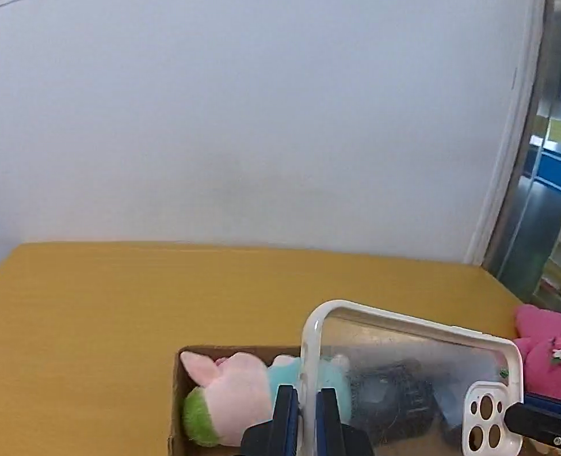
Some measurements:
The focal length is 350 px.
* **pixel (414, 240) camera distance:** 96.7 cm
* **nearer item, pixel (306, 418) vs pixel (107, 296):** Pixel (306, 418)
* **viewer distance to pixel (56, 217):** 76.6 cm
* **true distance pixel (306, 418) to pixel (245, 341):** 45.2 cm
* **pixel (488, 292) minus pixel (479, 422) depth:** 70.4 cm
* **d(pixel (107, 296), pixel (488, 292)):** 93.2 cm
